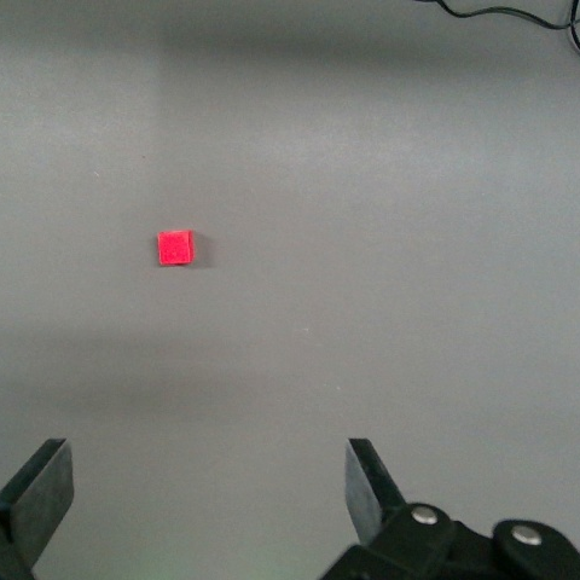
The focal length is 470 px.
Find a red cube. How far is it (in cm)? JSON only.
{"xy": [174, 244], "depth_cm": 54.0}
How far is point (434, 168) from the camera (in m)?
0.548
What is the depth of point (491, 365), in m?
0.585
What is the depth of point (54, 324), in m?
0.602
